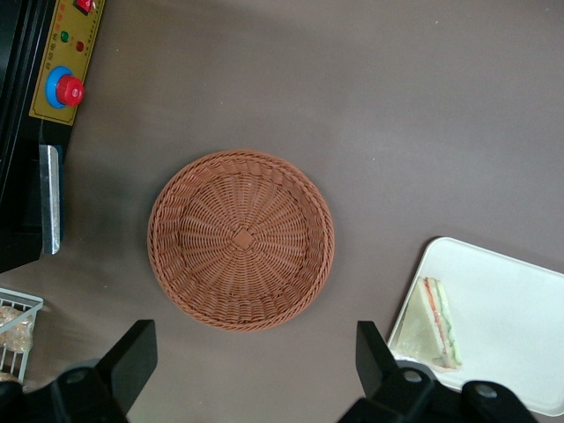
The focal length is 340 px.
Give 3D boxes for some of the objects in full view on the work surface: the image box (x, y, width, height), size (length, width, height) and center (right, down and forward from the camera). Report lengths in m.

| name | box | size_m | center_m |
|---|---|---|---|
| round brown wicker basket | [148, 150, 186, 181] | [0.284, 0.281, 0.058] | [-0.064, 0.046, 0.563] |

